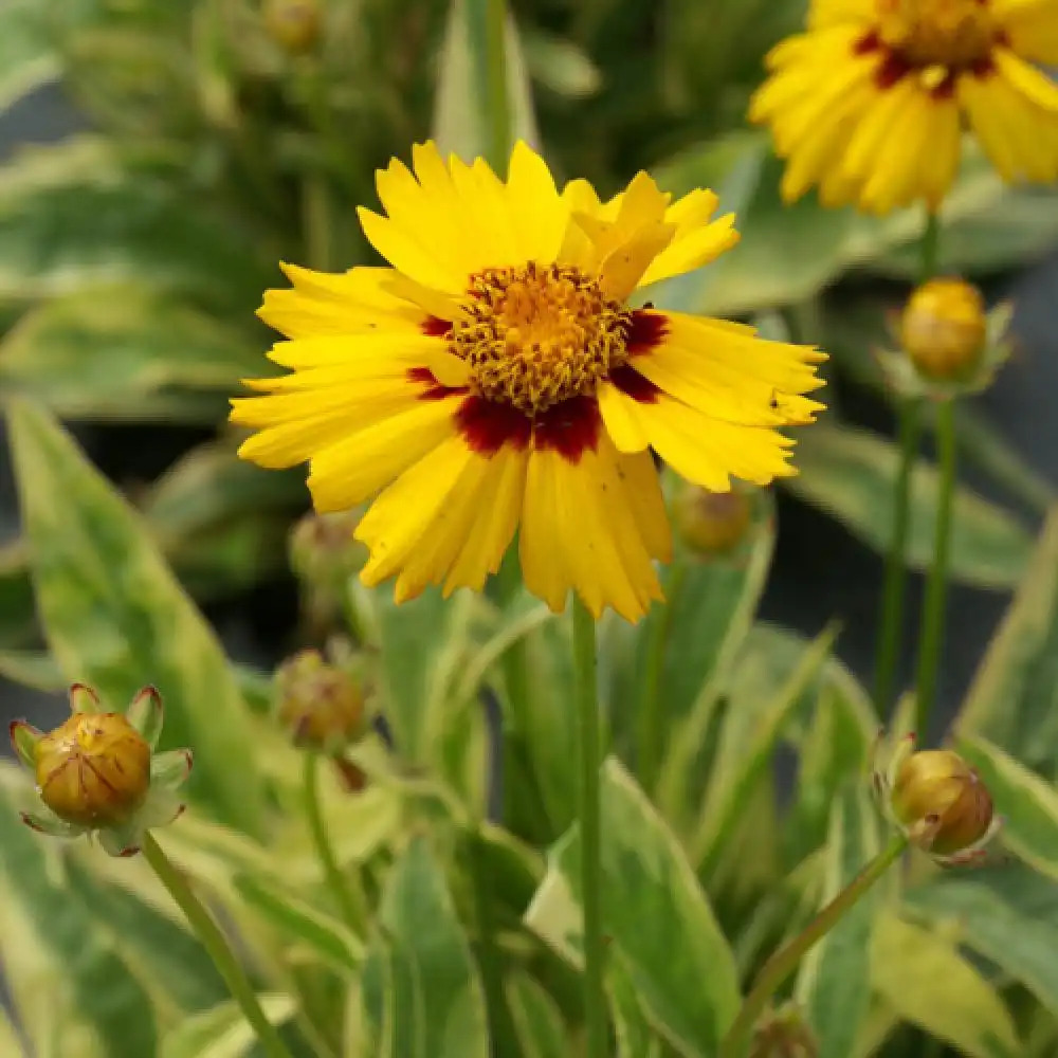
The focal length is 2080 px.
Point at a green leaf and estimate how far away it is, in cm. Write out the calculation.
Location: (128, 616)
Edge pixels: (11, 413), (258, 832)
Apparent size = sqrt((258 - 11)**2 + (832 - 413)**2) = 486 px
True size ~ 5.4 cm
Depth = focal length * true size / apparent size = 2080 * 5.4 / 486 = 23.1 cm
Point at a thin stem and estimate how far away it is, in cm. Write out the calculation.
Location: (937, 571)
Edge pixels: (922, 736), (950, 400)
Apparent size = sqrt((950 - 922)**2 + (736 - 400)**2) = 337 px
True size ~ 3.5 cm
Depth = focal length * true size / apparent size = 2080 * 3.5 / 337 = 21.6 cm
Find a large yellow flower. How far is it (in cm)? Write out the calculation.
Location: (520, 380)
Edge pixels: (253, 380), (820, 384)
Apparent size = sqrt((820 - 253)**2 + (384 - 380)**2) = 567 px
True size ~ 4.2 cm
Depth = focal length * true size / apparent size = 2080 * 4.2 / 567 = 15.4 cm
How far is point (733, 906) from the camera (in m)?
0.240
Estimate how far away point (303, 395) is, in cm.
15.4
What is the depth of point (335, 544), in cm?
21.6
